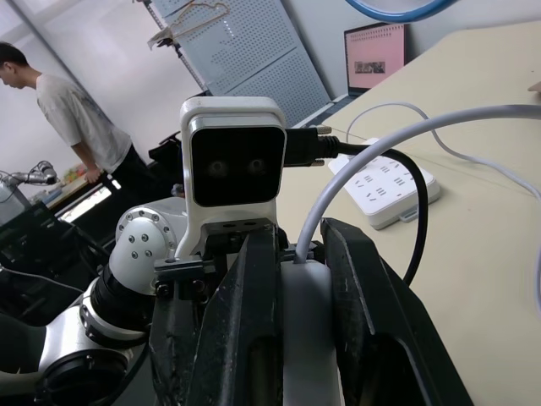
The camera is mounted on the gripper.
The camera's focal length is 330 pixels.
For my depth test, please say which of pixel column 270, row 76 and pixel column 352, row 389 is the farther object. -> Pixel column 270, row 76.
For this photo, is pixel column 352, row 244 or pixel column 225, row 251 closer to the camera? -> Pixel column 352, row 244.
What's the depth to pixel column 314, row 265? Round it. Say it as you would aloud. -> Nine centimetres.
